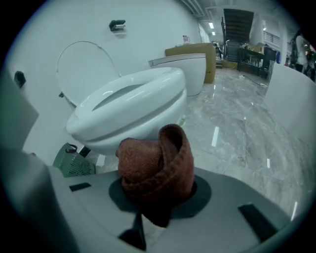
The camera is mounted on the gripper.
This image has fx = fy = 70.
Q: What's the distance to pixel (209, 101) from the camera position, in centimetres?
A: 72.3 centimetres.
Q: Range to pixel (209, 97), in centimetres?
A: 75.6 centimetres.
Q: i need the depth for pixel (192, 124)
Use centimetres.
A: 56.6 centimetres.
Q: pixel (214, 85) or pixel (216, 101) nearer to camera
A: Pixel (216, 101).
